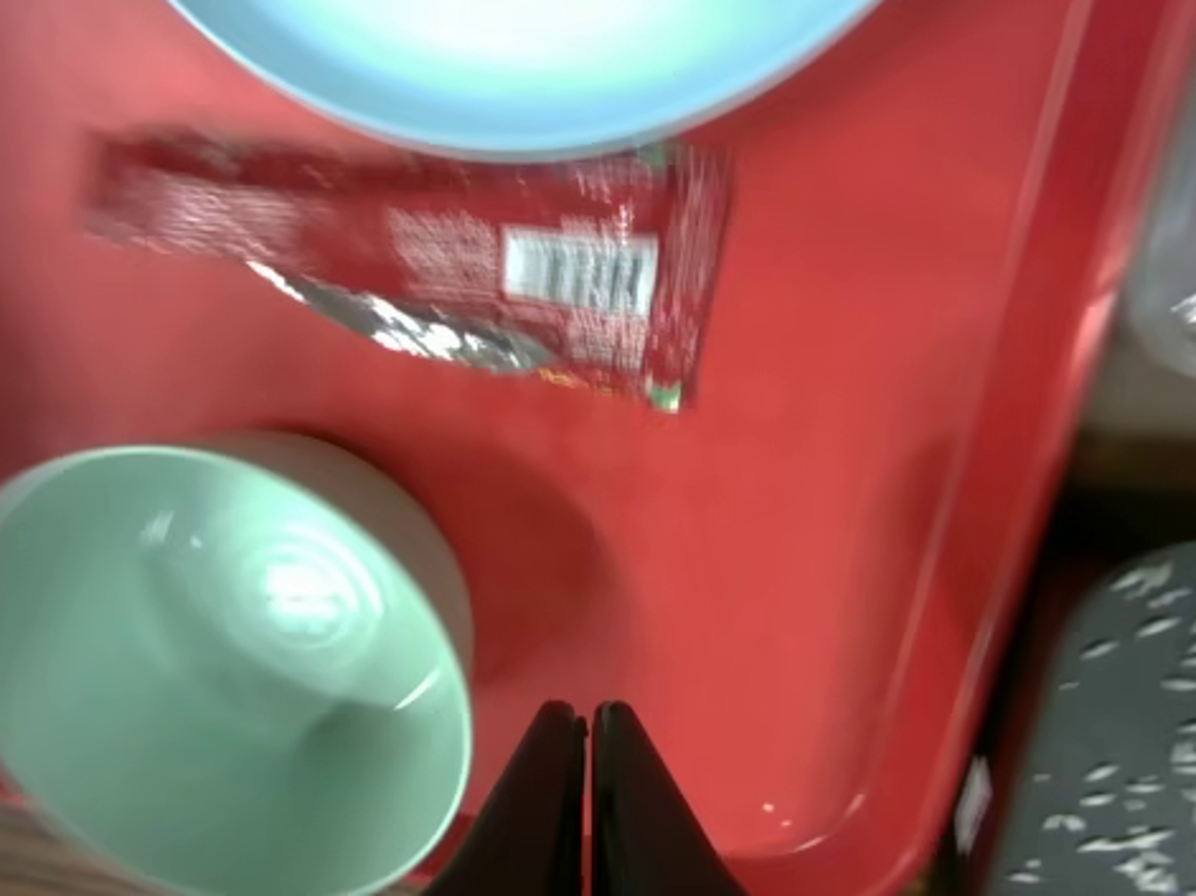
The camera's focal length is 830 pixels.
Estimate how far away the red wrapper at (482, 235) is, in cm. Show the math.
Actual span ≈ 13.1 cm
Endpoints: (107, 152), (712, 286)
Span in pixels = sqrt((712 - 107)^2 + (286 - 152)^2) = 620 px
Depth = focal length * actual span / span in pixels = 830 * 13.1 / 620 = 17.5 cm
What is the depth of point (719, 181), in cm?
17.4
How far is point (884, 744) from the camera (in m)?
0.21
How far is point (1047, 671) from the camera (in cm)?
17.7
